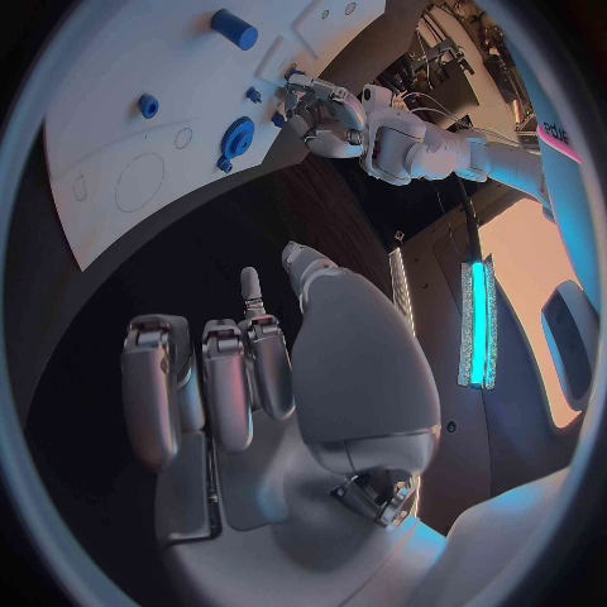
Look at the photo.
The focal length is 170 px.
(1) If you measured straight from the spot at pixel (310, 180) to the gear @ (238, 133) with a ruler, what would you get in feet? Tell me briefly.
Solution: Looks like 5.0 feet.
(2) Depth-wise, which is further back, the spot at pixel (429, 290) or the gear @ (238, 133)? Tell me briefly.
Solution: That would be the spot at pixel (429, 290).
(3) The spot at pixel (239, 120) or the spot at pixel (435, 262), which one's closer? Tell me briefly.
Solution: It looks like the spot at pixel (239, 120) is nearer.
(4) What's the distance to the spot at pixel (369, 208) from the camera position in feet? Tell me briefly.
Solution: I'd say 7.9 feet.
(5) From where this photo was taken, how far away is the spot at pixel (344, 214) in feet? Tell me briefly.
Solution: Around 6.3 feet.
(6) Estimate, in the real 3D scene, the distance from the spot at pixel (430, 204) to the spot at pixel (435, 262). Answer in feet. Tell me briefly.
Solution: Straight line: 3.0 feet.
(7) distance camera the spot at pixel (430, 204)
Answer in feet. Tell me briefly.
Solution: Estimated at 6.5 feet.
(8) Say how far the spot at pixel (429, 290) is from the spot at pixel (344, 214). Answer in feet. Tell me briefly.
Solution: Around 4.0 feet, point to point.
